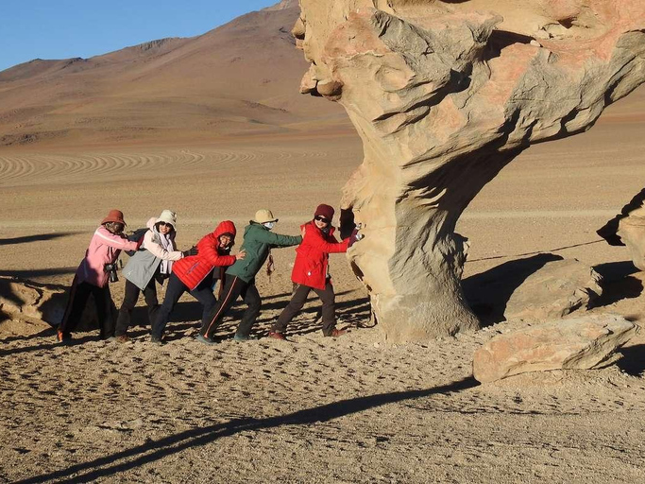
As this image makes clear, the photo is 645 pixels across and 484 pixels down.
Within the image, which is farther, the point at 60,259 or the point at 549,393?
the point at 60,259

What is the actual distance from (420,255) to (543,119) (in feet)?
6.45

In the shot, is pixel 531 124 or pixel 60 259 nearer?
pixel 531 124

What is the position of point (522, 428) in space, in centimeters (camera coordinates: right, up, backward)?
(143, -133, -626)

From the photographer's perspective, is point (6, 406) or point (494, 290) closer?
point (6, 406)

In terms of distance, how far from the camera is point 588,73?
880 centimetres

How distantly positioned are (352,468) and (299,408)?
1.85 m

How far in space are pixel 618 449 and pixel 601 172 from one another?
75.7 feet

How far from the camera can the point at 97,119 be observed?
2967 inches

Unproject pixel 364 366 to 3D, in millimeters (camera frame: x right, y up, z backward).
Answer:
(408, -1218, -8620)

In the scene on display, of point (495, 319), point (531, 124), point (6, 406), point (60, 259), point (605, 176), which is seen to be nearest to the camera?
point (6, 406)

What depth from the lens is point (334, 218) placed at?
21.1m

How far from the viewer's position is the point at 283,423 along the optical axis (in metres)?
6.50

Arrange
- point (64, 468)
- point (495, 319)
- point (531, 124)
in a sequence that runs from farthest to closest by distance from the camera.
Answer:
point (495, 319) > point (531, 124) > point (64, 468)

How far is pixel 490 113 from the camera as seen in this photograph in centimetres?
851

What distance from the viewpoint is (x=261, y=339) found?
975 cm

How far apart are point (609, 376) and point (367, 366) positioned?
227 cm

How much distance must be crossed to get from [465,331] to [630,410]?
126 inches

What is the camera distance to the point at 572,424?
250 inches

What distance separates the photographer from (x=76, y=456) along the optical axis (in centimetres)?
573

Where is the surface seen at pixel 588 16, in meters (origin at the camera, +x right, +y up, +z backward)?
(2.72, 2.30, -8.93)

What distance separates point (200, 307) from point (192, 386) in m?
4.08

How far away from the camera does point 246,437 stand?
595 centimetres
